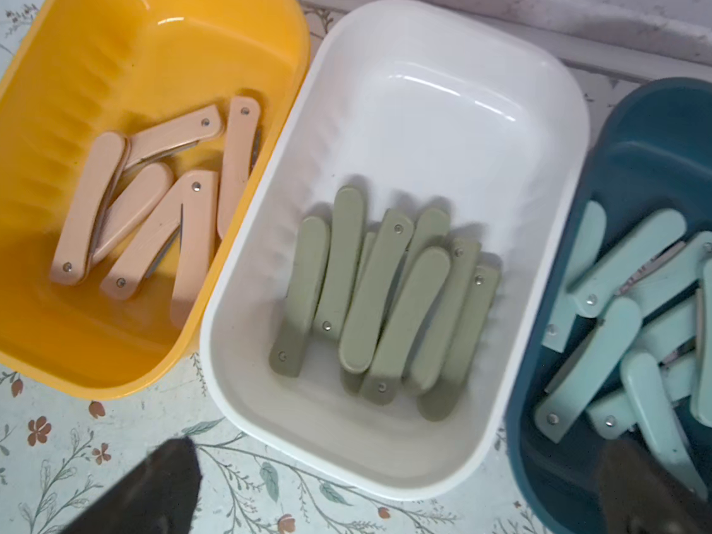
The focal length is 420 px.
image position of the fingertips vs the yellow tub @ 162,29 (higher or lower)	lower
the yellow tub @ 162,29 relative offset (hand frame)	18.0 centimeters to the left, 6.9 centimeters up, 28.1 centimeters forward
